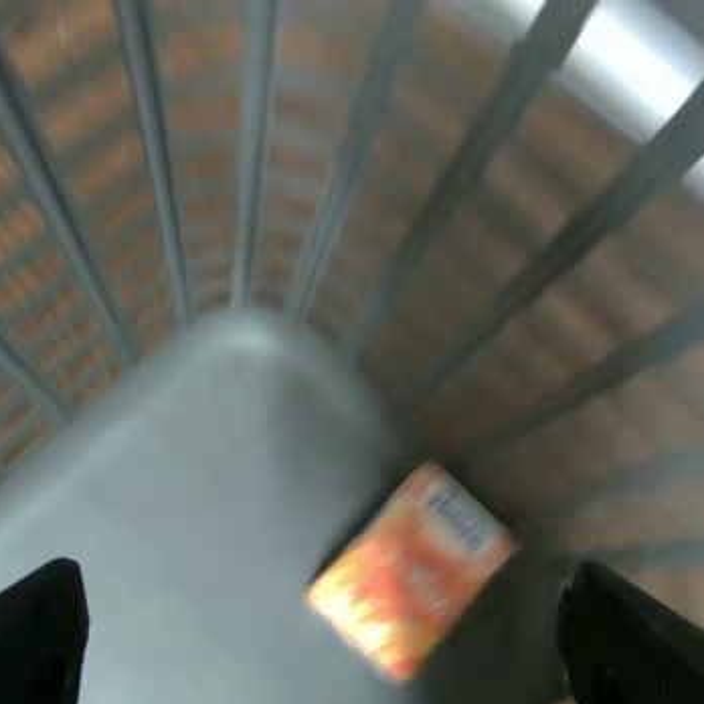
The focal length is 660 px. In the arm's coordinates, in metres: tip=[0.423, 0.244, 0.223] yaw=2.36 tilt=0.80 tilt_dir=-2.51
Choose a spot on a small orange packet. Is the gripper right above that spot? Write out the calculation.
Small orange packet: pixel (393, 593)
Spot straight below the gripper: (240, 594)
Offset right in the image ≈ 0.059 m
Offset up in the image ≈ 0.001 m
Image right, in the arm's axes = (cos(yaw), sin(yaw)) = (cos(2.36), sin(2.36)) = (-0.710, 0.704)
Image up, in the arm's axes = (-sin(yaw), cos(yaw)) = (-0.704, -0.710)
Move = offset right × image right + offset up × image up = 0.059 × (-0.710, 0.704) + 0.001 × (-0.704, -0.710) = (-0.043, 0.041) m
Target = tip + move = (0.423, 0.244) + (-0.043, 0.041) = (0.380, 0.285) m
Distance to move = √((-0.043)² + 0.041²) = 0.059 m
Lined up (within 0.02 m)? 0.059 ≥ 0.02, so no
